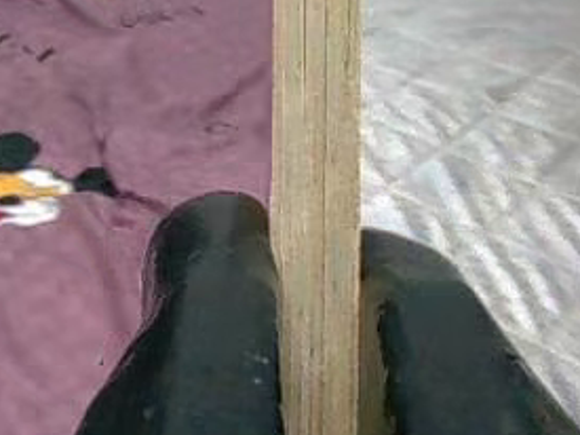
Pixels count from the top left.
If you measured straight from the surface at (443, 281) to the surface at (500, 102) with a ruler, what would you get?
about 32.4 inches

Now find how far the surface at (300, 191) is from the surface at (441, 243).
about 24.1 inches

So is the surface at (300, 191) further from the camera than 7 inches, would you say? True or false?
false

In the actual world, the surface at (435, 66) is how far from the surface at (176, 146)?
about 13.6 inches

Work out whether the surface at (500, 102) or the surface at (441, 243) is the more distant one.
the surface at (500, 102)

